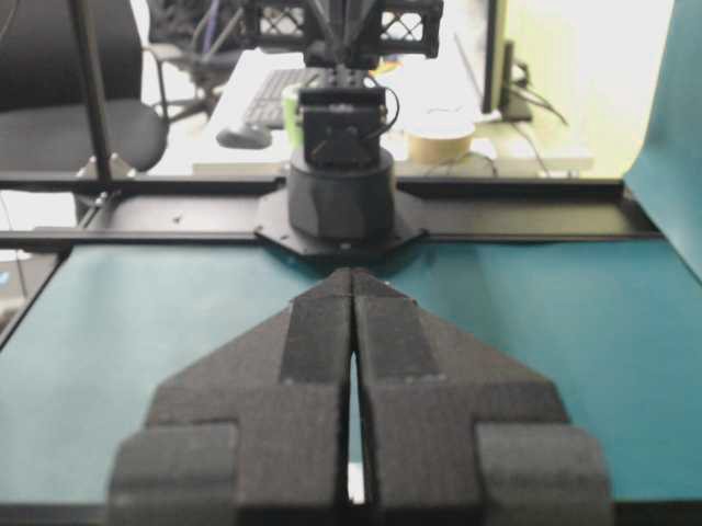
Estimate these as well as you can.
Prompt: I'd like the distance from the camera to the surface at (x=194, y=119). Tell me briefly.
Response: About 2833 mm from the camera.

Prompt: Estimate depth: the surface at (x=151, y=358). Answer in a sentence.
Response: It's about 490 mm away.

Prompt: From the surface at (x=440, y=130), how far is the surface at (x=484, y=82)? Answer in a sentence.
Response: That's roughly 204 mm.

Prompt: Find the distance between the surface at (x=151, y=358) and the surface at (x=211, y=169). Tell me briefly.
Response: ~490 mm

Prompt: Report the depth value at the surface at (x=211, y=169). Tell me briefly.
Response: Approximately 937 mm.

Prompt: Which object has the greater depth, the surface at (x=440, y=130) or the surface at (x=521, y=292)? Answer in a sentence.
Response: The surface at (x=440, y=130) is deeper.

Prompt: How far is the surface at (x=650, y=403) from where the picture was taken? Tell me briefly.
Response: Approximately 436 mm.

